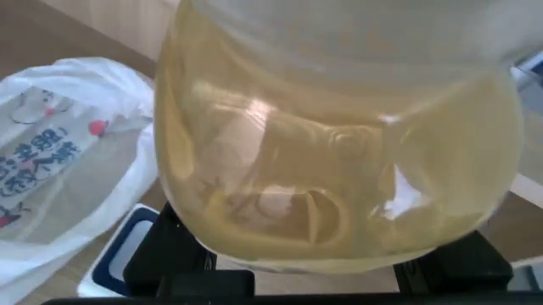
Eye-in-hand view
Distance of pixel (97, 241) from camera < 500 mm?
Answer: yes
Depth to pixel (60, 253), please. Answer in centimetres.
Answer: 28.5 cm
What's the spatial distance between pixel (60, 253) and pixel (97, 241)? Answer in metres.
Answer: 0.035 m
